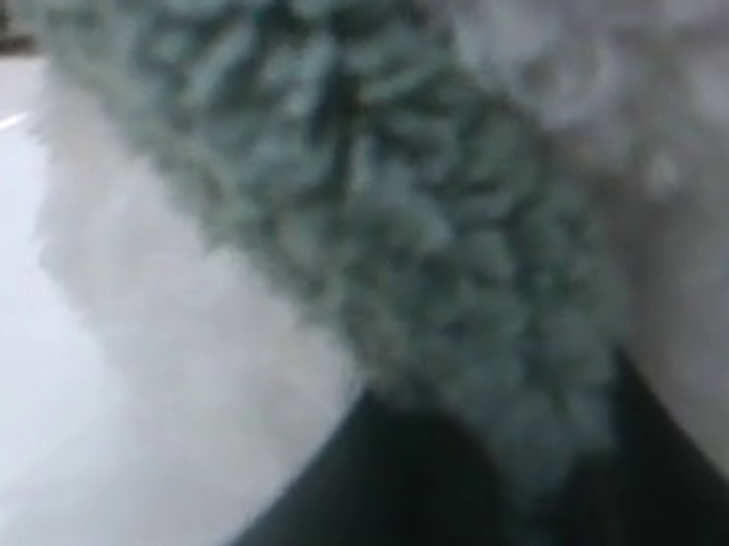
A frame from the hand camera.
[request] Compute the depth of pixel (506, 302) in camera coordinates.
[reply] 9.1 cm.
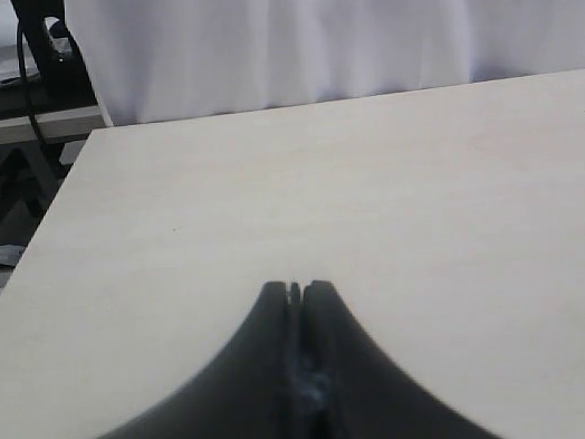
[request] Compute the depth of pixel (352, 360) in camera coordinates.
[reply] 8.3 cm.
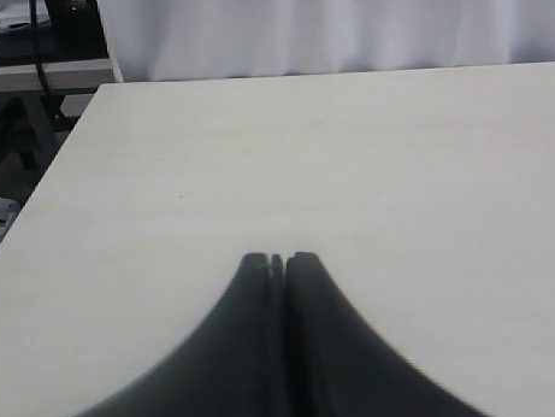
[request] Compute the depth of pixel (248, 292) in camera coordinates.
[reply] 9.8 cm.
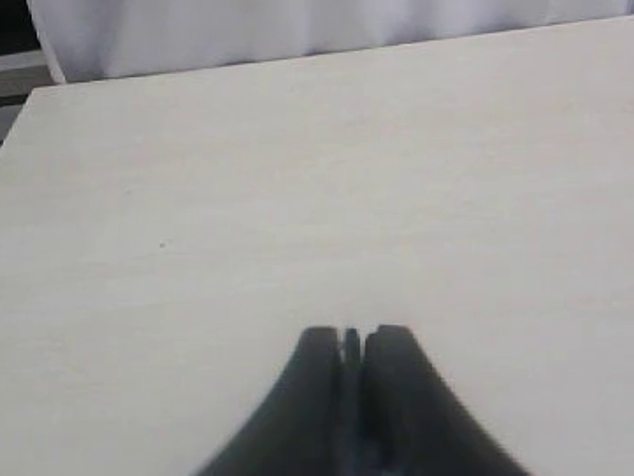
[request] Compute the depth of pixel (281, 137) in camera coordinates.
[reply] 58.1 cm.
